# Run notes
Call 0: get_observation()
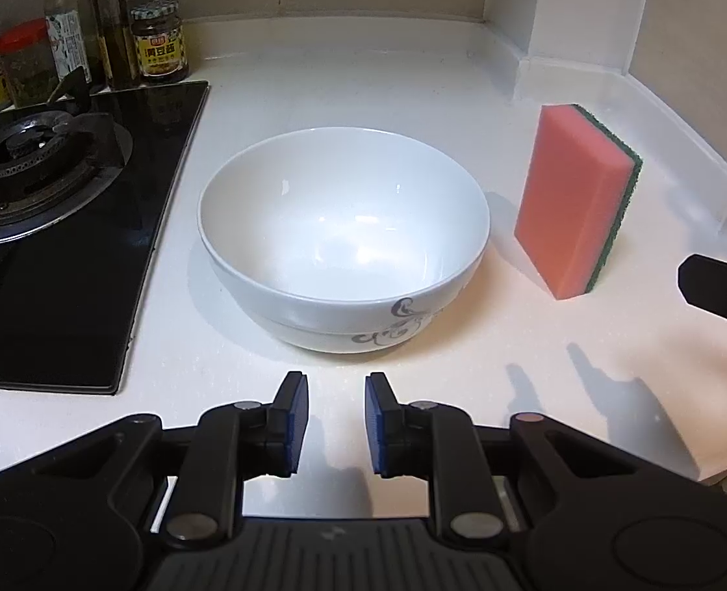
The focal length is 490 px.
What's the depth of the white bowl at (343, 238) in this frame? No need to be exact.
Around 31 cm
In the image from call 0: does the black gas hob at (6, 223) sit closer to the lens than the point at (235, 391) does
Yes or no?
No
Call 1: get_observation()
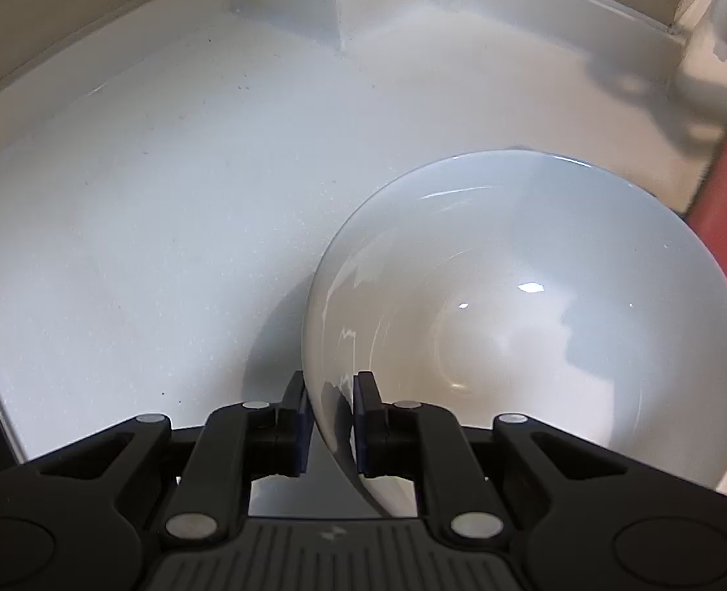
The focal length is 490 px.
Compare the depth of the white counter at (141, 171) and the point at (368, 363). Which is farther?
The white counter at (141, 171)
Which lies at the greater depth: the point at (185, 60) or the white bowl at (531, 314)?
The point at (185, 60)
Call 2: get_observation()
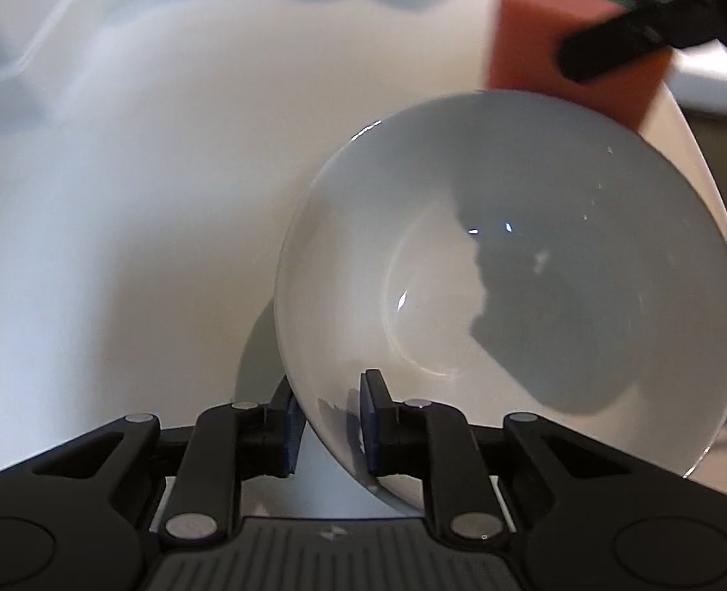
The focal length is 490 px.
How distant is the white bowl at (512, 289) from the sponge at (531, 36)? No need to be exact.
Around 10 cm
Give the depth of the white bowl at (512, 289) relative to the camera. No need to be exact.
Around 19 cm
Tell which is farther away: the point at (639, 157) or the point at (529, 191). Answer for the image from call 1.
The point at (639, 157)
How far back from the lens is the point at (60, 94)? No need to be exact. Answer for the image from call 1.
Around 33 cm
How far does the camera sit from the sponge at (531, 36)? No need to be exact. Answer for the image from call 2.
Around 15 cm
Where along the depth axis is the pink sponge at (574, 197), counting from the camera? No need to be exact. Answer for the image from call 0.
Around 26 cm
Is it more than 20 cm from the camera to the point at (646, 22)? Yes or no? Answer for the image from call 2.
No
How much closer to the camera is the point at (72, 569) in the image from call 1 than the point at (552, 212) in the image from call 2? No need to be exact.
13 cm
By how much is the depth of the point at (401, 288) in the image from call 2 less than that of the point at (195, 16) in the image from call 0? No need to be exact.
34 cm
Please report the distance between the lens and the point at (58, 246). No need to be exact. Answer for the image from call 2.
Around 23 cm
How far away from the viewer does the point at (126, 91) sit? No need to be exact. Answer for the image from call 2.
Around 29 cm
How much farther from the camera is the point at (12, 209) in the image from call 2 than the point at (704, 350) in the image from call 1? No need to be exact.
11 cm
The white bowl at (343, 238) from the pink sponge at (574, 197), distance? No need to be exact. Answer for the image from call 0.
Around 15 cm
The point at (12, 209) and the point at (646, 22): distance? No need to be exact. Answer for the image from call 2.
Around 35 cm
